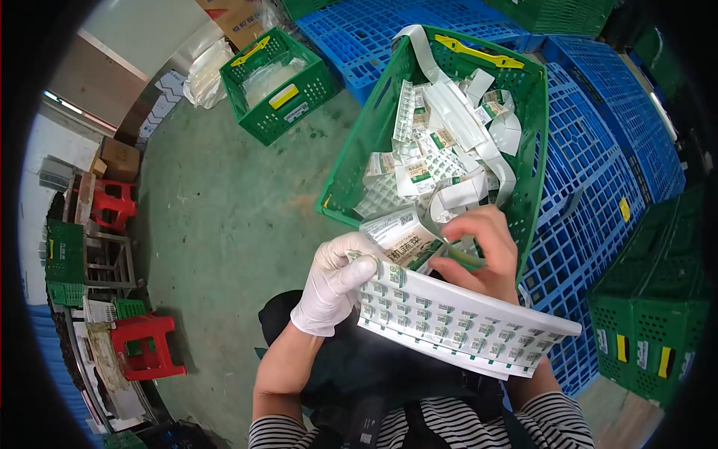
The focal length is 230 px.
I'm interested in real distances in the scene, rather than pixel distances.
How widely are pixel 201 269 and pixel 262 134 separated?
2.220 feet

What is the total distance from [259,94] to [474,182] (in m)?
1.054

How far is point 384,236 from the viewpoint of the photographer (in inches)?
7.92

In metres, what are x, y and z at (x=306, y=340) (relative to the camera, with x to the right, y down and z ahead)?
(-0.075, 0.136, 0.240)

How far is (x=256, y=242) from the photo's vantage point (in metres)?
0.814

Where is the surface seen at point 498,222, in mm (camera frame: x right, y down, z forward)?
(120, -4, 192)

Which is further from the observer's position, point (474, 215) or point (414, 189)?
point (414, 189)

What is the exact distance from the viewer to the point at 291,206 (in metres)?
0.811

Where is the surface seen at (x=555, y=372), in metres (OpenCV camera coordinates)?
(0.568, 0.447, 0.414)

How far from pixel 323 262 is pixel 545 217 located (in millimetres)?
624

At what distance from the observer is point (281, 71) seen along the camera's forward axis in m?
0.904

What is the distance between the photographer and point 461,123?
533 mm

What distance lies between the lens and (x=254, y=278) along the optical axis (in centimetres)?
79.6

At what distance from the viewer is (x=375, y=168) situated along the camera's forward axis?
0.551m

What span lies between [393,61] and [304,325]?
1.807ft

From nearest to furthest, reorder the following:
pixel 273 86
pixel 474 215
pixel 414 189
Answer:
pixel 474 215 → pixel 414 189 → pixel 273 86

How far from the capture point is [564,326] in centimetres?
10.7

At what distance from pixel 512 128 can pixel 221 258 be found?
1.180 m

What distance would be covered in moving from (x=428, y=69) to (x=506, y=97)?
0.844 ft

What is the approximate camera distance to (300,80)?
68.4cm

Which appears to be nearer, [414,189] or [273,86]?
[414,189]

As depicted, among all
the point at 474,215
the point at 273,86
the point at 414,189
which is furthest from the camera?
the point at 273,86
